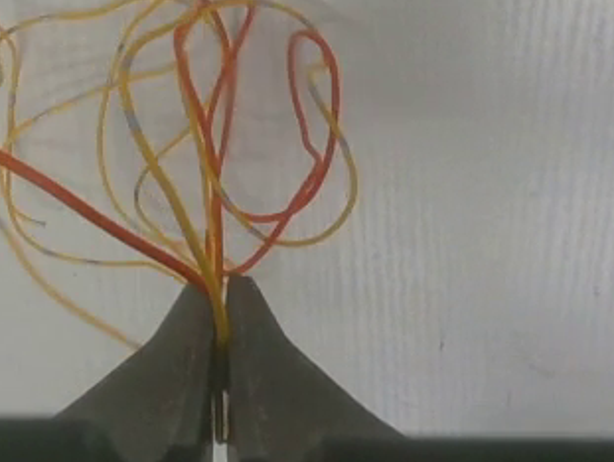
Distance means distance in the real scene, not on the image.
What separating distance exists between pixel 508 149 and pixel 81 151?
0.429 feet

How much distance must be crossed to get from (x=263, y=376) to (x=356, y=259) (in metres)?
0.149

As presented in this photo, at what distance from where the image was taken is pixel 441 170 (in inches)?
8.95

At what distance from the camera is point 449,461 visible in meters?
0.034

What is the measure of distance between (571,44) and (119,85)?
13.0 cm

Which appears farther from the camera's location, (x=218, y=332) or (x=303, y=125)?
(x=303, y=125)

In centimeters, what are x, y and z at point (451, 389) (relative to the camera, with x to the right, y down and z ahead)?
(4.5, 5.0, 25.1)

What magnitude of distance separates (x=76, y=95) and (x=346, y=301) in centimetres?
10.8

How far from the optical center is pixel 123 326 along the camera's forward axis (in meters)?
0.264

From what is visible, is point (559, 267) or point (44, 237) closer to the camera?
point (559, 267)

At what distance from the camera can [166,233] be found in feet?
0.817

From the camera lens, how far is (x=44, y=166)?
248 millimetres

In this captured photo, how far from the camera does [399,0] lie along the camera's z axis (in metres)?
0.213

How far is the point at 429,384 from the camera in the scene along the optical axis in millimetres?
252

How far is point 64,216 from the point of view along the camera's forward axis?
0.253 meters

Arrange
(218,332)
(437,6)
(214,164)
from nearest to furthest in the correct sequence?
(218,332) → (437,6) → (214,164)

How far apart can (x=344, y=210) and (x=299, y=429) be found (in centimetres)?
16.1

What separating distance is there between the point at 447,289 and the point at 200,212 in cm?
8.0

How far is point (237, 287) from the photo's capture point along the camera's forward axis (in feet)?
0.439

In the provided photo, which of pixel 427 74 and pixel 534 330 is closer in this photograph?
pixel 427 74

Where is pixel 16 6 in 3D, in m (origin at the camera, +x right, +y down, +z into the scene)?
(-0.091, -0.070, 0.231)

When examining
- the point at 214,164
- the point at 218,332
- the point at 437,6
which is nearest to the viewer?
the point at 218,332

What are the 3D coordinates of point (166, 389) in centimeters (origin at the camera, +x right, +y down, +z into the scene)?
(-1.6, 1.8, 8.8)
